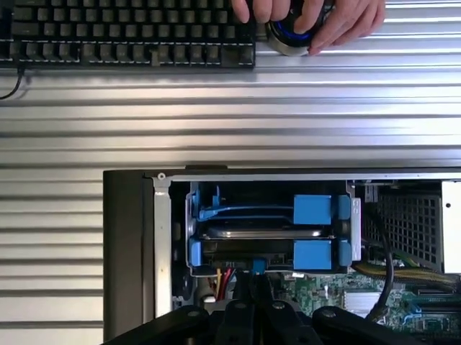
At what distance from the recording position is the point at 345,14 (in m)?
0.298

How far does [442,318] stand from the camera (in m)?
0.332

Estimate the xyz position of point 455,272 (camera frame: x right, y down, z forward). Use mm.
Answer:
(152, 65, 189)

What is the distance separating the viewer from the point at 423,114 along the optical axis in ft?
1.195

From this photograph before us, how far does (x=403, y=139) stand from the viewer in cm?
36.3

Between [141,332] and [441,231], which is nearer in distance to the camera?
[141,332]

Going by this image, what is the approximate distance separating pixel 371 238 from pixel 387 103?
0.187 metres

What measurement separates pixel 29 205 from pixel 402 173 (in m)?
0.417

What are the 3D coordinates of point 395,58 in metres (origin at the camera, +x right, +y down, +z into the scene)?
(0.217, -0.154, 0.366)

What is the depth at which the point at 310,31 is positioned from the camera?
0.334m

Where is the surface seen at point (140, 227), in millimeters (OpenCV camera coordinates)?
(-60, 34, 188)

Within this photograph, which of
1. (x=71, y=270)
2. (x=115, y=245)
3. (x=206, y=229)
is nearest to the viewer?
(x=115, y=245)

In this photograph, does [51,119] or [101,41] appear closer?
[101,41]

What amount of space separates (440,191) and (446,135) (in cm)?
22.7

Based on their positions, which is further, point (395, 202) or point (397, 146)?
point (397, 146)

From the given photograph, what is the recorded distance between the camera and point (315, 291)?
0.335 meters

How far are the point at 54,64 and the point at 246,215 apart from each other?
31.0 cm

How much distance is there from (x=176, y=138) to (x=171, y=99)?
0.168ft

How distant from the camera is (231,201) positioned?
24.0 cm

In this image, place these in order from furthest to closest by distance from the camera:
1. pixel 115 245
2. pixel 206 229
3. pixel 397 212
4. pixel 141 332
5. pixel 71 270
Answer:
pixel 71 270 > pixel 397 212 > pixel 206 229 > pixel 115 245 > pixel 141 332

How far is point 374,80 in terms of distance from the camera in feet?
1.200

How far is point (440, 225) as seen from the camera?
0.190 metres

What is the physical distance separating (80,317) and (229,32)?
399 mm
